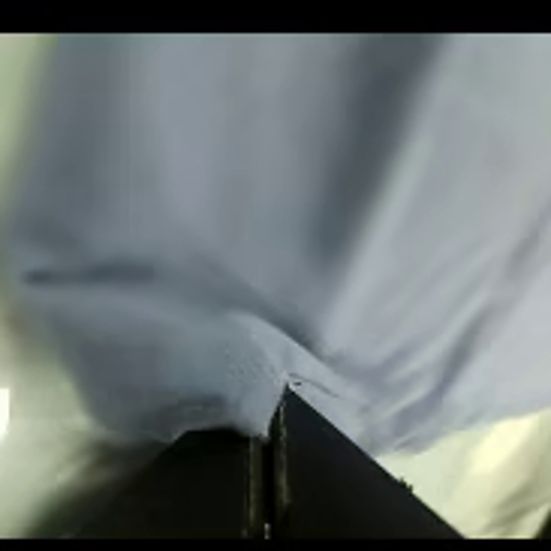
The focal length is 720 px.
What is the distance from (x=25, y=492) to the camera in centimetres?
18.9

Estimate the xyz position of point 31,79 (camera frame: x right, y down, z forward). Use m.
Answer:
(-0.047, -0.038, 0.140)

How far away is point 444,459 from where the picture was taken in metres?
0.417

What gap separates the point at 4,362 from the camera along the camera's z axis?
0.545 ft

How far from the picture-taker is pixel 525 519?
641 mm

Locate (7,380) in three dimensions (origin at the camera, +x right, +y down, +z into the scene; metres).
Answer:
(-0.063, 0.025, 0.169)

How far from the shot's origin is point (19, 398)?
0.174 m

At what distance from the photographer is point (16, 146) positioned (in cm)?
14.4

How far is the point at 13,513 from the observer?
189 millimetres

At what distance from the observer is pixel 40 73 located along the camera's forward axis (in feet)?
0.460

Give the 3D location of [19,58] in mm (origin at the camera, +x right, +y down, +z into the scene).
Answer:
(-48, -41, 137)

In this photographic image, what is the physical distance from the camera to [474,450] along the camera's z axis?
0.450 meters
